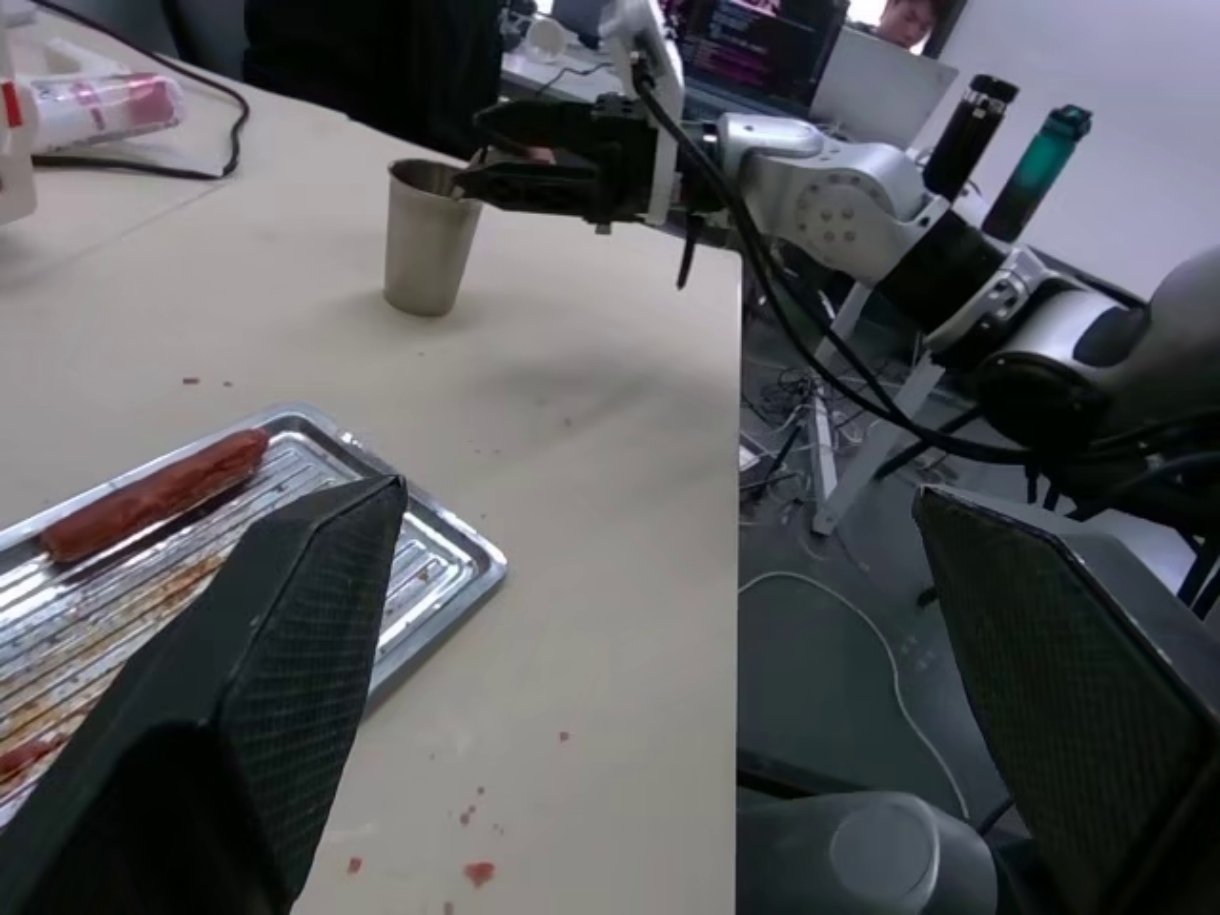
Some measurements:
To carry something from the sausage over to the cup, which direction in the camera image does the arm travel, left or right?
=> right
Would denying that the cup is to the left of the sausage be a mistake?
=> no
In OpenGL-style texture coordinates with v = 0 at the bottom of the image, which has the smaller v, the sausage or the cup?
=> the sausage
